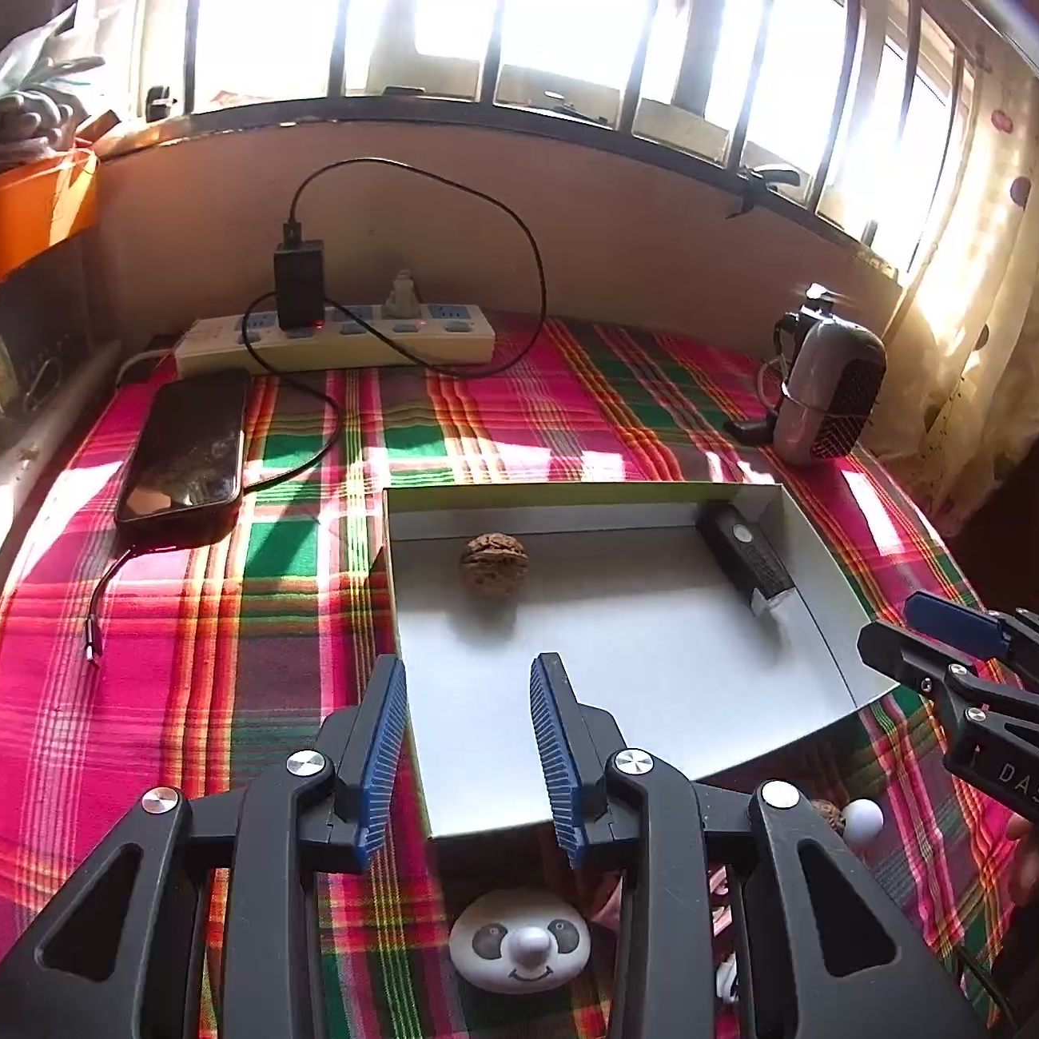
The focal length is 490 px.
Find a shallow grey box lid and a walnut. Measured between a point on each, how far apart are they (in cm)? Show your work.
Shallow grey box lid: at (626, 680), depth ≈ 20.2 cm
Walnut: at (495, 564), depth ≈ 21.2 cm
Offset across the image ≈ 7.7 cm
Depth offset = 21.2 - 20.2 = 1.0 cm
Straight-line distance = √(offset across the image² + depth offset²) = √(7.7² + 1.0²) = 7.8 cm
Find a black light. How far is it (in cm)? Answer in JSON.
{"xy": [746, 552], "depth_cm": 23.5}
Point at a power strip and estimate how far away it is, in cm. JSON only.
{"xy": [339, 336], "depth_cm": 34.6}
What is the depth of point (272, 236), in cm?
37.3
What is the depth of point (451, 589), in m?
0.225
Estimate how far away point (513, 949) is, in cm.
10.9
